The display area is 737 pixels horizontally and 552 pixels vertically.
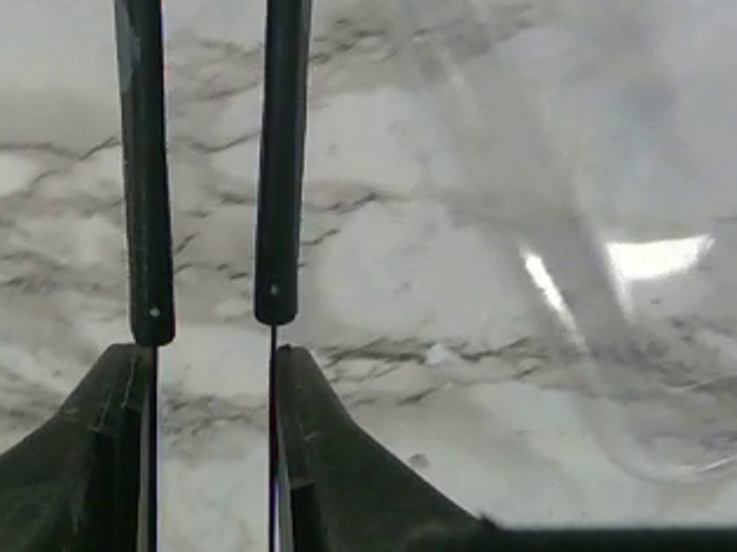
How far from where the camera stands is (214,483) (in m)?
0.301

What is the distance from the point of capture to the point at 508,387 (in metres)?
0.281

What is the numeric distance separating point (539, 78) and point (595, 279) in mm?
59

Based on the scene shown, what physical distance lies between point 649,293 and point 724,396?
0.039m

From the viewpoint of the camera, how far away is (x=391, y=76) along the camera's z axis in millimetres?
249

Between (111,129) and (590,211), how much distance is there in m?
0.137

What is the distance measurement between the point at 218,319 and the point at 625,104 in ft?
0.429

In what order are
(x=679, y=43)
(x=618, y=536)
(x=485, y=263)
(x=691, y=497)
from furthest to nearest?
(x=691, y=497) → (x=485, y=263) → (x=679, y=43) → (x=618, y=536)

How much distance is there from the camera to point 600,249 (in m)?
0.263

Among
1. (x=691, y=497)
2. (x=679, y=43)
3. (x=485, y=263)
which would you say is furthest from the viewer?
(x=691, y=497)

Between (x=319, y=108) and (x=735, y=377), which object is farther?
(x=735, y=377)

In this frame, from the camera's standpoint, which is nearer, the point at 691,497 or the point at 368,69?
the point at 368,69

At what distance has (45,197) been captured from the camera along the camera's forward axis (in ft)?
0.879

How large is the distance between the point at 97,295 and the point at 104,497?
0.651ft

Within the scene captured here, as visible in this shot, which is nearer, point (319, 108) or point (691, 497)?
point (319, 108)

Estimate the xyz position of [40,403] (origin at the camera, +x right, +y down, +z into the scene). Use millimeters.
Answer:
(-109, 42, 295)

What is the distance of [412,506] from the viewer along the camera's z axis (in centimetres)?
8.3

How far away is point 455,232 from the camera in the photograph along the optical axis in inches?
10.40

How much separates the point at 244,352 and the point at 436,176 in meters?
0.080

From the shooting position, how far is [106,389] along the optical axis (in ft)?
0.382

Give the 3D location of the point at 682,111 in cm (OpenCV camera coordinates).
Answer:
(8.1, -4.3, 24.8)

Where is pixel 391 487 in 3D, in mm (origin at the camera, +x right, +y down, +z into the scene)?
(2, 20, 89)

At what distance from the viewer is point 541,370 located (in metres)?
0.278
